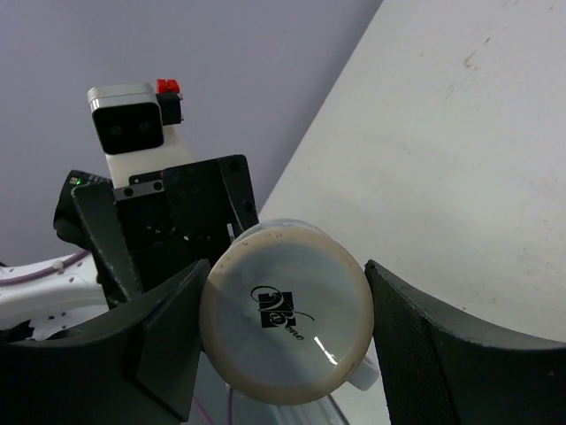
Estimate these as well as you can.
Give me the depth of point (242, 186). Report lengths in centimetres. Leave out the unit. 25.1
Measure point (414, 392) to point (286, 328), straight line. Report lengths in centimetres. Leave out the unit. 4.8
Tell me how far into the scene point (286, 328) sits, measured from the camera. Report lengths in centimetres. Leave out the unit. 12.1
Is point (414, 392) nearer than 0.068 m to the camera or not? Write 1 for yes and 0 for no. 0
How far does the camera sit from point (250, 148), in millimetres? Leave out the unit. 752
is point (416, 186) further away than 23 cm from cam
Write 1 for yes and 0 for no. 1
